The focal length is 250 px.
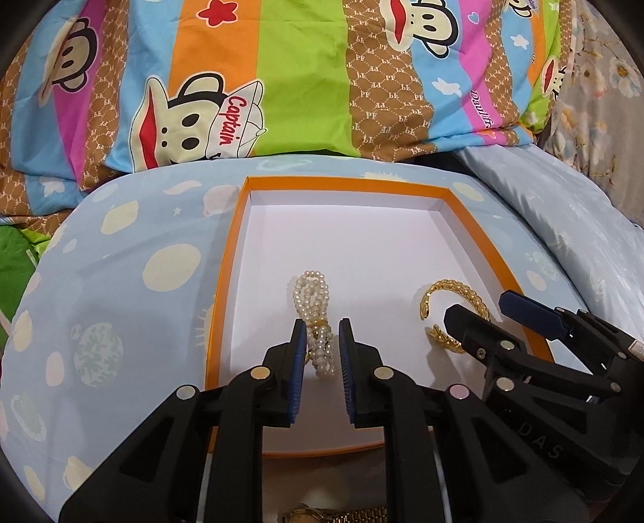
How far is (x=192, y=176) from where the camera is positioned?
253 millimetres

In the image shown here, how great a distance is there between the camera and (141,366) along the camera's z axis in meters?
0.11

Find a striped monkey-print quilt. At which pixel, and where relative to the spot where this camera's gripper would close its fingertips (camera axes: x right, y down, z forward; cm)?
(281, 81), offset (-5.9, -30.2, 16.4)

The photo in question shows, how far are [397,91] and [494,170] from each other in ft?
0.69

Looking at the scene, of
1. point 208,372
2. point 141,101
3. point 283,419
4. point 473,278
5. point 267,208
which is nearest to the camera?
point 283,419

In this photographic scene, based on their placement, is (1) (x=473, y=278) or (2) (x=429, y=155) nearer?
(1) (x=473, y=278)

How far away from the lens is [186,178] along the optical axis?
25.2 centimetres

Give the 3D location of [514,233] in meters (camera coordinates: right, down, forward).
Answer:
(0.253, -0.037, 0.252)

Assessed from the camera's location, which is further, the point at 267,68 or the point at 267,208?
the point at 267,68

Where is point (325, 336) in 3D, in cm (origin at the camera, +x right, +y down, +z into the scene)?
(0.2, 4.1, 13.2)

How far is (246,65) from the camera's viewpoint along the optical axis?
0.27 metres

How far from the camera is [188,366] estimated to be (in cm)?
12.1

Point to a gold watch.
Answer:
[334, 515]

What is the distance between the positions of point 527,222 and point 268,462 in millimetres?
409

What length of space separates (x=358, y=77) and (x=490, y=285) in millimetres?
373

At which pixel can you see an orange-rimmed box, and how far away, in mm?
(224, 281), 140 mm

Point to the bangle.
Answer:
(446,285)

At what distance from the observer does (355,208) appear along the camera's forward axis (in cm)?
23.3

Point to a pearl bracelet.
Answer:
(311, 294)

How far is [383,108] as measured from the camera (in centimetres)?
33.6

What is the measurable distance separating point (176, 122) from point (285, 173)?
0.626 ft

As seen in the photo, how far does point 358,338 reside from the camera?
5.74 inches
